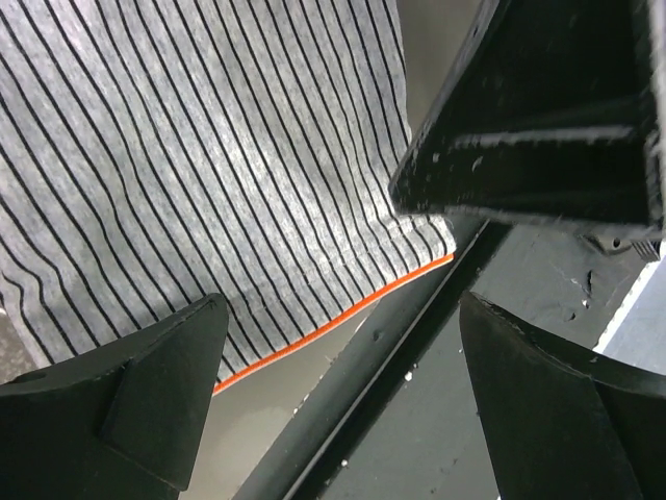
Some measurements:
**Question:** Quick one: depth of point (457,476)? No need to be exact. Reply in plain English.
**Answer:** The camera sees point (457,476) at a depth of 228 mm.

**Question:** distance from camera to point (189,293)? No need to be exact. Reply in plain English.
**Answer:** The distance from the camera to point (189,293) comes out to 152 mm.

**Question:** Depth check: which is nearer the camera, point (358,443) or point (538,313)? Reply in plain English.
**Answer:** Weighing point (358,443) against point (538,313) for camera distance, the nearer is point (358,443).

